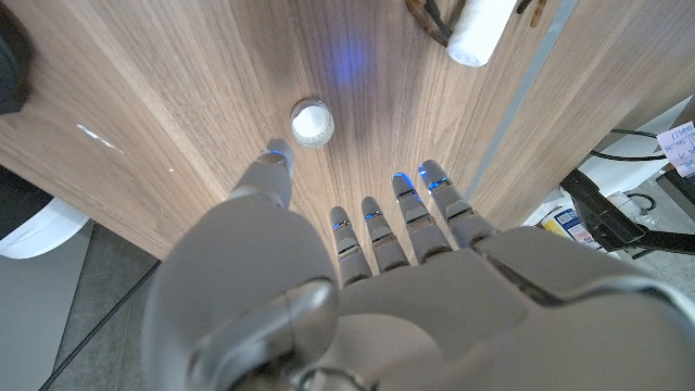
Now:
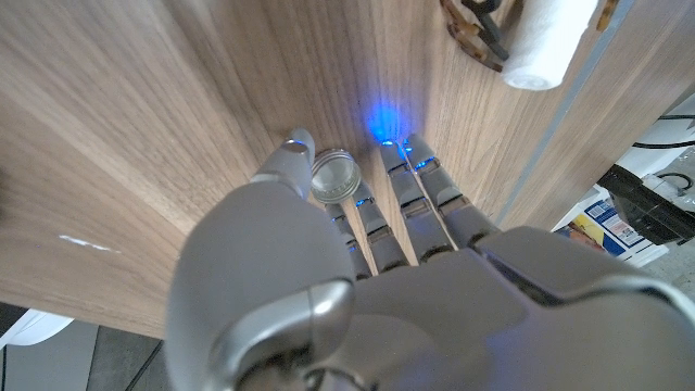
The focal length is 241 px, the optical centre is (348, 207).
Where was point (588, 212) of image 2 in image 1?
[557, 218]
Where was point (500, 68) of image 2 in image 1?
[446, 44]
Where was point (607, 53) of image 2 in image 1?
[553, 54]
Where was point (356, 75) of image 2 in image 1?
[329, 30]
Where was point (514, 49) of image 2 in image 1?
[455, 28]
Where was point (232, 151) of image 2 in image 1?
[223, 77]
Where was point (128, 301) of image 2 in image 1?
[124, 204]
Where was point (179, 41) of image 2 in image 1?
out of view
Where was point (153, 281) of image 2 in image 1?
[147, 189]
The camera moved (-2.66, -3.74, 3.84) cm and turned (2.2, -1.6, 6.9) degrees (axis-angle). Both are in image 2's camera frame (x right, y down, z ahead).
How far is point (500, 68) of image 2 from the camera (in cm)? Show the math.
In image 1: (446, 44)
Lens distortion: small, but non-square pixels can throw off triangulation
Estimated depth ≈ 14.8 cm
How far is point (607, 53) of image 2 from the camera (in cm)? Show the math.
In image 1: (553, 54)
Lens distortion: small, but non-square pixels can throw off triangulation
Estimated depth ≈ 21.3 cm
